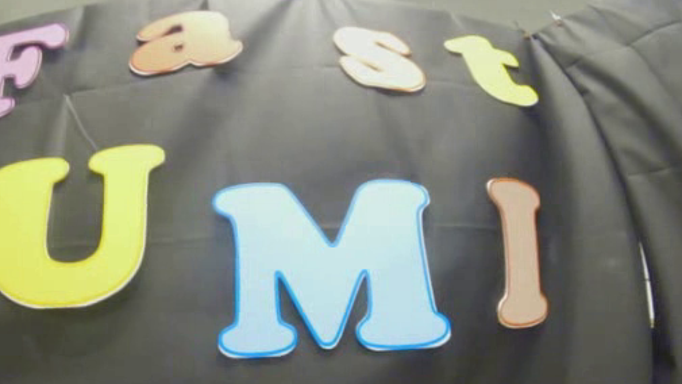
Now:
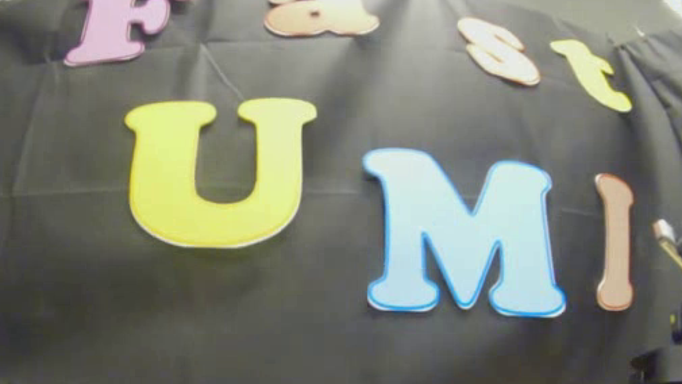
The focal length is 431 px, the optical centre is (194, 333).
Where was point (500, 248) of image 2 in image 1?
[367, 278]
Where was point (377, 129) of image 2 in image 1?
[233, 164]
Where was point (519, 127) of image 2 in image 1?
[396, 141]
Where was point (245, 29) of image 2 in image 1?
[110, 72]
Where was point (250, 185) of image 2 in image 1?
[96, 241]
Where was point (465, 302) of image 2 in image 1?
[327, 341]
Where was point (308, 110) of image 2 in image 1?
[157, 155]
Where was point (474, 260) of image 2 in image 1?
[337, 295]
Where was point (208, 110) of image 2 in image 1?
[62, 165]
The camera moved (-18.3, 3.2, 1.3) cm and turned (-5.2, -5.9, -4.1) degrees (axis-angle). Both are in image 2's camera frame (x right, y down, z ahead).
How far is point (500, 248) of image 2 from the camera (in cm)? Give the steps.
Same point in image 1: (367, 278)
Lens distortion: too large to triangulate
Depth by eye ≈ 63.0 cm
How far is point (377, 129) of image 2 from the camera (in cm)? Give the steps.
Same point in image 1: (233, 164)
Lens distortion: too large to triangulate
Depth by eye ≈ 69.1 cm
